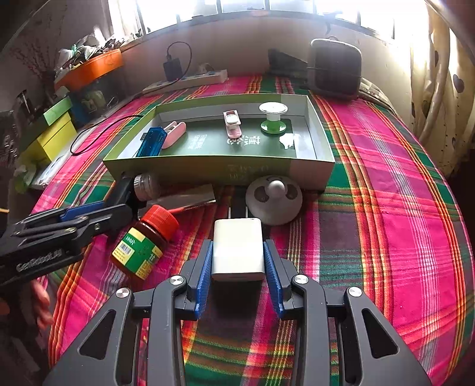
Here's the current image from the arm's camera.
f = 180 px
Input: Find the true width of the white charger at 238,247.
Output: Around 1.2 inches.
Input: How much distance lies between the bottle at 142,246 and the white charger at 238,247, point to point?
Output: Around 2.5 inches.
Input: Range to the bottle at 142,246?
Output: Around 4.3 inches.
